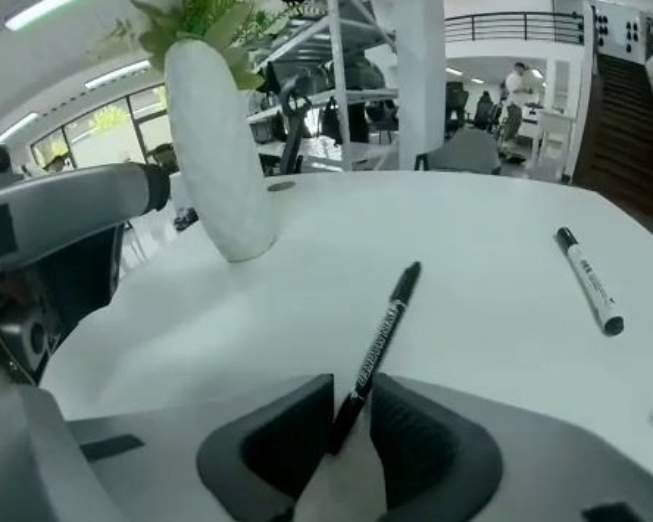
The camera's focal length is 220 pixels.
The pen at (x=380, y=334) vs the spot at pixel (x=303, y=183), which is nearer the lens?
pen at (x=380, y=334)
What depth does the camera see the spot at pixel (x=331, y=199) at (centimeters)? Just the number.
33.1
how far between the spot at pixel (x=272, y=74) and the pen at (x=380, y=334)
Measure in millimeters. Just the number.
2004
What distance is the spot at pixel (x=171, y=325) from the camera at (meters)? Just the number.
0.161
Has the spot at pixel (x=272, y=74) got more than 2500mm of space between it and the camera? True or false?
false
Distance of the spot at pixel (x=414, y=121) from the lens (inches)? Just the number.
46.7
